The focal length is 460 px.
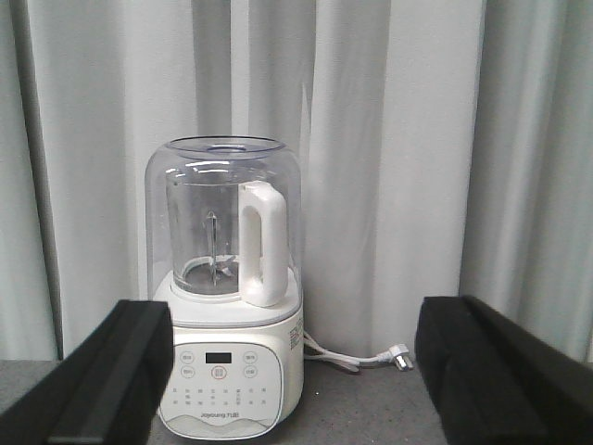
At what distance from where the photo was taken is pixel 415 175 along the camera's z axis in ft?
2.268

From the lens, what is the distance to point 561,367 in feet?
0.261

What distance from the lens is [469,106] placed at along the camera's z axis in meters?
0.647

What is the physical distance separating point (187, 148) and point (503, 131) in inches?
17.81

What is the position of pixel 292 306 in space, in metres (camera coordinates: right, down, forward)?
(-0.006, 0.121, 0.567)

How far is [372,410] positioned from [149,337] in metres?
0.617

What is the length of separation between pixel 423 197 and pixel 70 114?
0.520 m

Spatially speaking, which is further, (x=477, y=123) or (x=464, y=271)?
(x=464, y=271)

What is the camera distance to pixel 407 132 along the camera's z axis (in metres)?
0.680

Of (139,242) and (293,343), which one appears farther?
(139,242)

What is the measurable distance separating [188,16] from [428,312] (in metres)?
0.596

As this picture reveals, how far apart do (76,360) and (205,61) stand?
60.2cm

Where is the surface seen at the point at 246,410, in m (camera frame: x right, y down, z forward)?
(-0.059, 0.239, 0.548)

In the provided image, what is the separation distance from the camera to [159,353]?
0.098 meters

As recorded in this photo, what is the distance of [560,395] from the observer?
0.072 m

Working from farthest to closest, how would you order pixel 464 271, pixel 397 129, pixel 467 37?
pixel 464 271 → pixel 397 129 → pixel 467 37

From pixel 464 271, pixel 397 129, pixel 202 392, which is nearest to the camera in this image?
pixel 202 392

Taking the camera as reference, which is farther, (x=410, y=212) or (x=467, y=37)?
(x=410, y=212)

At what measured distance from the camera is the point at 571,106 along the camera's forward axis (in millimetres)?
684

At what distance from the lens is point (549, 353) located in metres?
0.085

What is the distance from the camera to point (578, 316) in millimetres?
757

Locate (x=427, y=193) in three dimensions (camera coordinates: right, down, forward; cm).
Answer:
(19.6, -2.2, 69.3)

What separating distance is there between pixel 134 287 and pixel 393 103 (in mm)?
491
